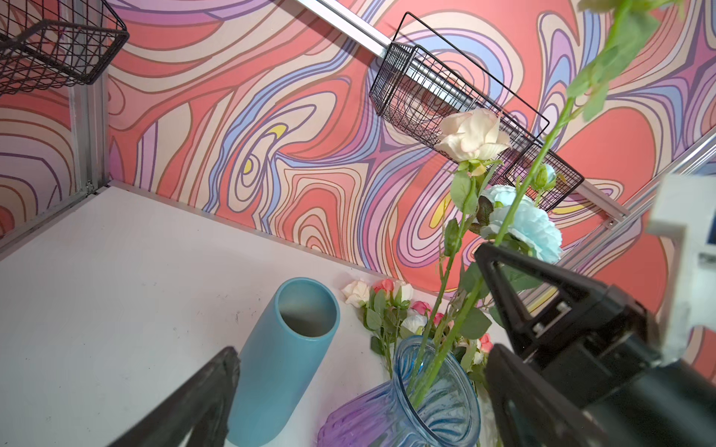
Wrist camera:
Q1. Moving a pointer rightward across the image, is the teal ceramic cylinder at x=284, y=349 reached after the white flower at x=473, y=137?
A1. no

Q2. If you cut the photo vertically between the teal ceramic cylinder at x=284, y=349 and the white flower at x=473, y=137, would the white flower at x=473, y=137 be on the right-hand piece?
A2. yes

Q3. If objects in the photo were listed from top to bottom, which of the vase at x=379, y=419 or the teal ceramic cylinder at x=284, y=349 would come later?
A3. the vase

